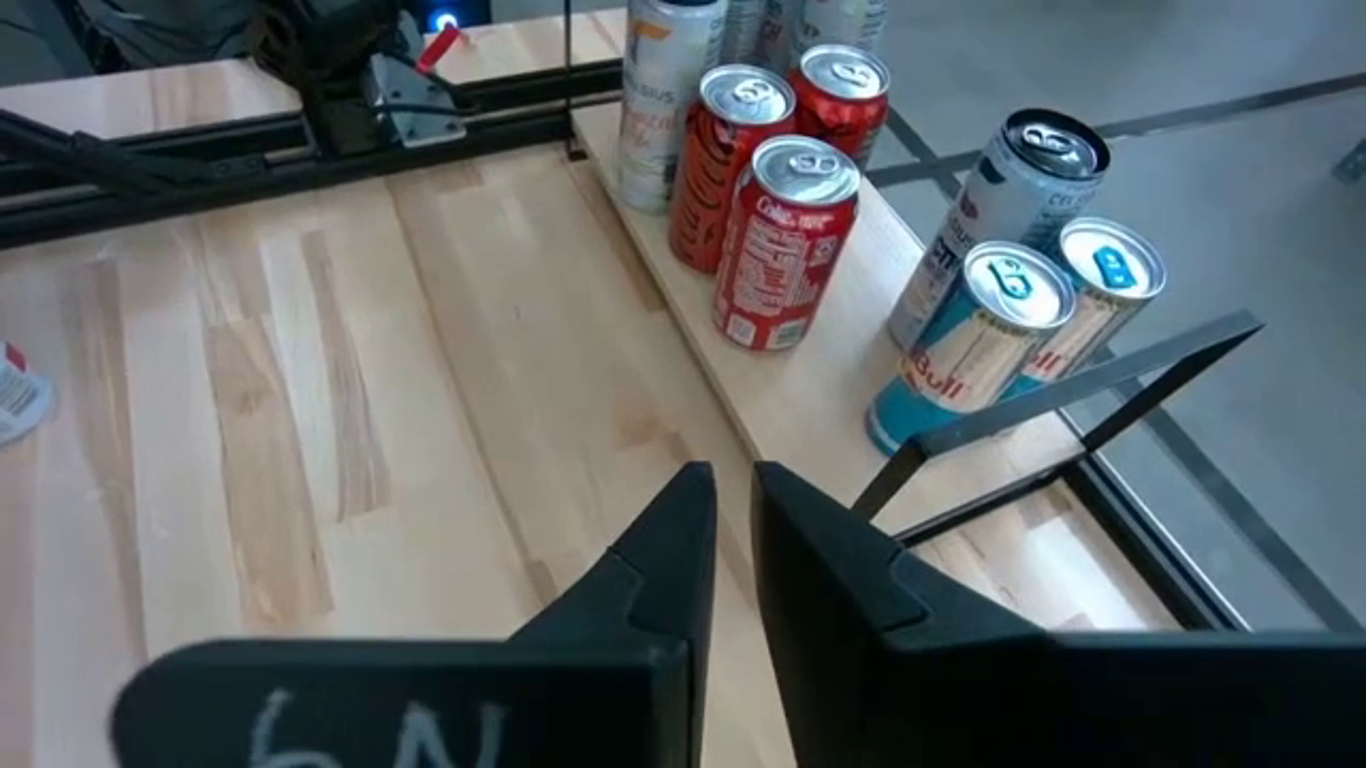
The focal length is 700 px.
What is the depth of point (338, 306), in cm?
48.0
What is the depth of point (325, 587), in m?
0.374
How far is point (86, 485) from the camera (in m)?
0.389
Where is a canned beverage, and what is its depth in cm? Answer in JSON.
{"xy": [795, 214], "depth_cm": 34.7}
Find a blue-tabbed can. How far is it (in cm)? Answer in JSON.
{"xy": [1113, 263], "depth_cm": 32.8}
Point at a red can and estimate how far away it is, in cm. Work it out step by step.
Location: (842, 77)
Edges: (790, 77), (885, 119)
Span in the image = √((885 - 790)² + (119 - 77)²) = 104 px
Real span ≈ 6.2 cm
Depth = focal length · real span / span in the image = 700 · 6.2 / 104 = 41.7 cm
